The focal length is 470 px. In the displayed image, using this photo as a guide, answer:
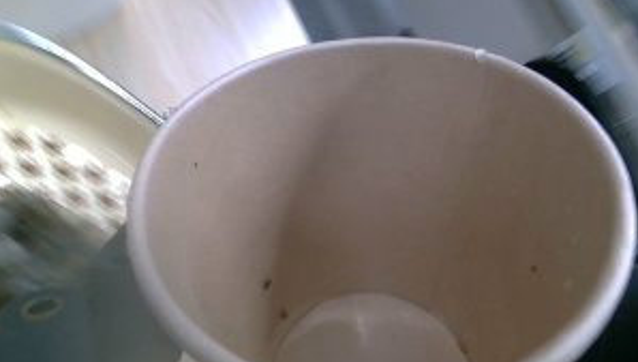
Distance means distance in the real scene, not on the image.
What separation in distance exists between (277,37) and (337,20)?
1.428 meters

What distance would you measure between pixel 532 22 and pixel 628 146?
0.439 metres

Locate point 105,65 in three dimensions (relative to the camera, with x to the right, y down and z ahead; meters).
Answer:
(-0.150, -0.081, 0.325)

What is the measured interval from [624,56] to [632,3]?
21.27 inches

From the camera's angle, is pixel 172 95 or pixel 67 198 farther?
pixel 172 95

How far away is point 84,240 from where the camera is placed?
0.550 ft

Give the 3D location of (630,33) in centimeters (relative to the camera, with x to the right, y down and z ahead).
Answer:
(91.3, -43.3, 136.2)

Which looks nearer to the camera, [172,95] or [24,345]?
[24,345]

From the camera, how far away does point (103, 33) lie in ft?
1.099

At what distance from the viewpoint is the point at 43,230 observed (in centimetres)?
16.1

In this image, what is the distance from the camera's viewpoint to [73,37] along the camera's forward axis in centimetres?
31.8

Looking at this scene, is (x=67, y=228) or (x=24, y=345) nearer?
(x=24, y=345)

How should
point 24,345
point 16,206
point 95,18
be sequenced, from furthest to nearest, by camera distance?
point 95,18, point 16,206, point 24,345

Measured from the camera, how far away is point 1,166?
6.34 inches

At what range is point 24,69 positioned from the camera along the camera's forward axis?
0.162 meters

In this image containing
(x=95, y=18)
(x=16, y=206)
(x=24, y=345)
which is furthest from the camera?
(x=95, y=18)

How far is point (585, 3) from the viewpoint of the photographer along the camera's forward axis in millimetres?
1246

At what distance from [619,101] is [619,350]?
139.0 cm

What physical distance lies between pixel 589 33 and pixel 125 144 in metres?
1.377

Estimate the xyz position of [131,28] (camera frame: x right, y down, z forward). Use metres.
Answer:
(-0.143, -0.116, 0.353)

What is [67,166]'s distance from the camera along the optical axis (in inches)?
6.91

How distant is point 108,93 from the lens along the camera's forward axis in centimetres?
17.2

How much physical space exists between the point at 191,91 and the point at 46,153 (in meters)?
0.201
